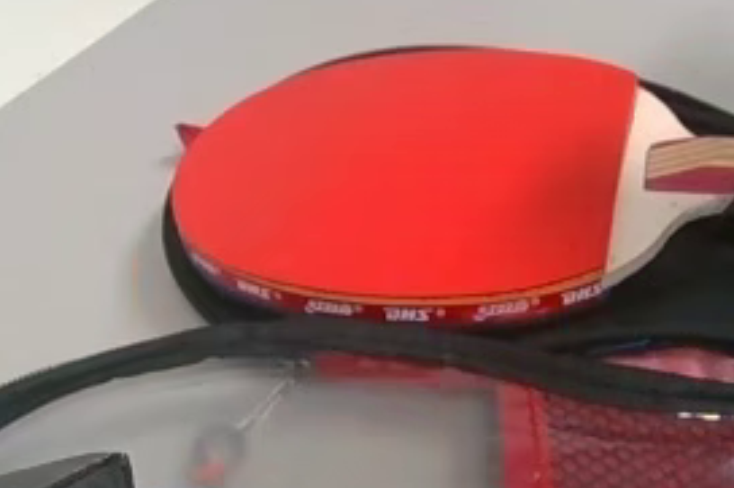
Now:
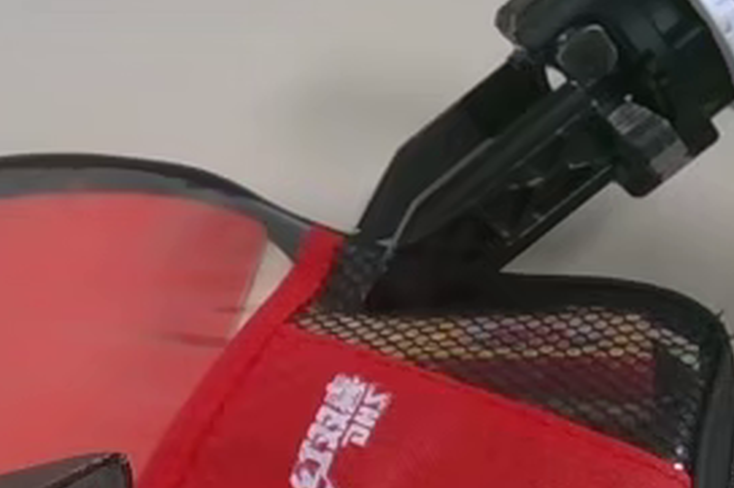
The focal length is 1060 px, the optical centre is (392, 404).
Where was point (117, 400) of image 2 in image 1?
[524, 228]
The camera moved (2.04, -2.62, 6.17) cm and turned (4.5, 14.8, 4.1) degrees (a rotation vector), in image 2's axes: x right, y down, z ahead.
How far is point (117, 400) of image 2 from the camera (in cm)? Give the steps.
Same point in image 1: (524, 228)
Lens distortion: small
Corrected for the turn = (524, 228) rotated by (-4.5, -14.8, -4.1) degrees = (239, 314)
Parallax in x = 239 - 117 = 122 px
Pixels from centre = 239 - 392 = -153 px
Depth = (focal length · move right - pixels from centre · move ahead) / parallax = (1060 · 2.04 - (-153) · 6.17) / 122 = (2162.4 - (-944.01)) / 122 = 3106.41 / 122 = 25.5 cm
